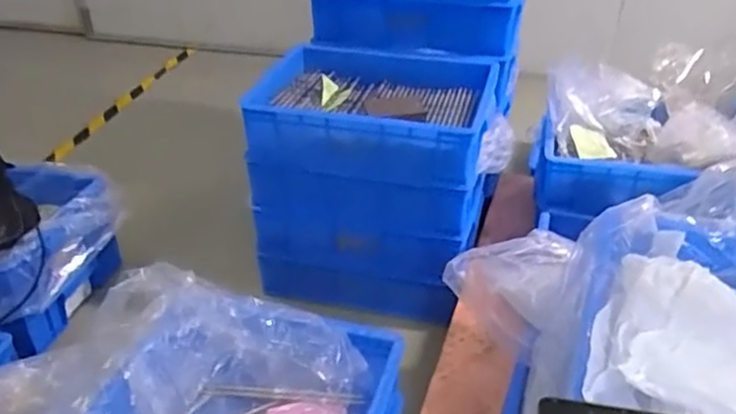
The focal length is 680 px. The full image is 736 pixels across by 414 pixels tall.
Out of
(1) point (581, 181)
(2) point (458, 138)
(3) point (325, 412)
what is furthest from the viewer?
(1) point (581, 181)

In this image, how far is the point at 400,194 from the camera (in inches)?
44.59

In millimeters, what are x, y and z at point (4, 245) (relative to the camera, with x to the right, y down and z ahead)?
(-623, 66, 1158)

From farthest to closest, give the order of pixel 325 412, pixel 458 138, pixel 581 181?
pixel 581 181 > pixel 458 138 > pixel 325 412

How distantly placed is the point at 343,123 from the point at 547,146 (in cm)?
36.8

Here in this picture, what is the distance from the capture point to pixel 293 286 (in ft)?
4.246

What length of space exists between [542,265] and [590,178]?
27.1 cm

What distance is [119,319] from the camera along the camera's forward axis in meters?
0.869

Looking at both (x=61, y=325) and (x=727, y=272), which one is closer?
(x=727, y=272)

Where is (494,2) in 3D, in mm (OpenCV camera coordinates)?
(227, -368, 1213)

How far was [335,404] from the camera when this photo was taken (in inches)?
32.76

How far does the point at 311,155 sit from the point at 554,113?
0.451 metres

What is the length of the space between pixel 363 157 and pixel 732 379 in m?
0.629

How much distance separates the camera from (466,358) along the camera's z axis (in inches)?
42.33

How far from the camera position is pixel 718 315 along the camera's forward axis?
27.08 inches

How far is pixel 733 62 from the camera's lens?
127.4 centimetres

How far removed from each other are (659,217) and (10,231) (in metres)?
1.056

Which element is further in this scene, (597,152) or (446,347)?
(597,152)

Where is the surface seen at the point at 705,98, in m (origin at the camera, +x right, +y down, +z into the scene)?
(0.606, -0.195, 1.214)

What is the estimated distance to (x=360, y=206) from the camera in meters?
1.169

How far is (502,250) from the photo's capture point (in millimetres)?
1009

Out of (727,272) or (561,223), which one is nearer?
(727,272)

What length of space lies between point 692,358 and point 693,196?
1.423 feet
